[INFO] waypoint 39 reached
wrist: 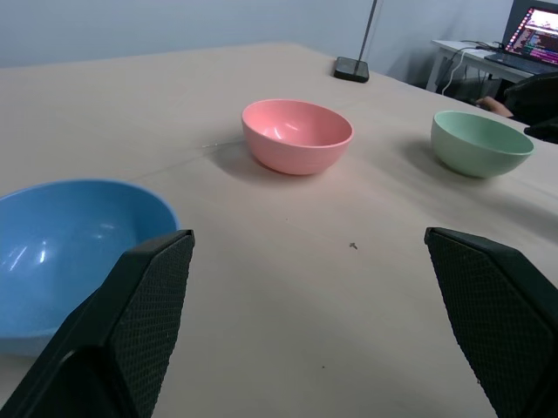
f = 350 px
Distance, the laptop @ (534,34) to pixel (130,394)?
The 3D distance between the laptop @ (534,34) and pixel (130,394) comes to 177.5 centimeters.
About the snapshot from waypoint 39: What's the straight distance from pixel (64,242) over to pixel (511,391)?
The distance of pixel (64,242) from pixel (511,391) is about 28.2 centimeters.
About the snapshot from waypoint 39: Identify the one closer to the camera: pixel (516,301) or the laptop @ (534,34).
Between pixel (516,301) and the laptop @ (534,34), the one that comes first in depth is pixel (516,301).
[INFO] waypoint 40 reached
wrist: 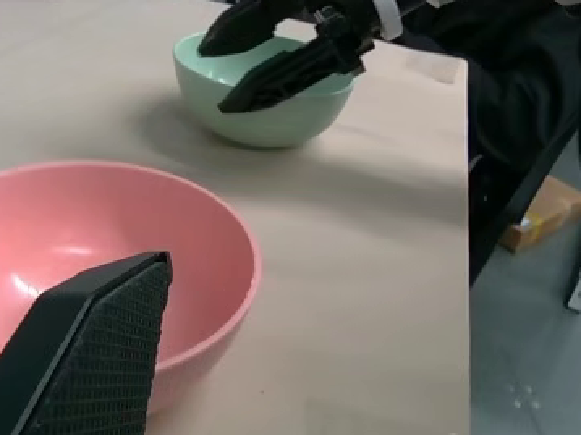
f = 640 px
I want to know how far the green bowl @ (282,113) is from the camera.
The estimated depth of the green bowl @ (282,113) from the camera is 42.0 centimeters.
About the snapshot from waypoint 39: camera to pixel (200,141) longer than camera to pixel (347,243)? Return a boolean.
True
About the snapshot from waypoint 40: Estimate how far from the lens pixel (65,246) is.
Along the camera's viewing axis, pixel (65,246) is 32.0 centimeters out.
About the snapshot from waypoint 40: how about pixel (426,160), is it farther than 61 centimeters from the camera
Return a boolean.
False
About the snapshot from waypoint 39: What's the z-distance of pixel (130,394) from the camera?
Pixel (130,394) has a depth from the camera of 6.2 centimeters.
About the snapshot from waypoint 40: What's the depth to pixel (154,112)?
The distance from the camera to pixel (154,112) comes out to 48.0 centimeters.
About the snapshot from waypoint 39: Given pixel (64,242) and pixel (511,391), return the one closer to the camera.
Comparing pixel (64,242) and pixel (511,391), the smaller distance from the camera belongs to pixel (511,391).
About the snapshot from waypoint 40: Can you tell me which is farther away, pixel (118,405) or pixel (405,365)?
Comparing pixel (118,405) with pixel (405,365), the object at greater depth is pixel (405,365).
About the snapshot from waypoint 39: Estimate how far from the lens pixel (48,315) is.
Pixel (48,315) lies at roughly 21.8 centimeters from the camera.
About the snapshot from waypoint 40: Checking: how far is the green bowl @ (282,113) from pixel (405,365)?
The green bowl @ (282,113) and pixel (405,365) are 19.2 centimeters apart.
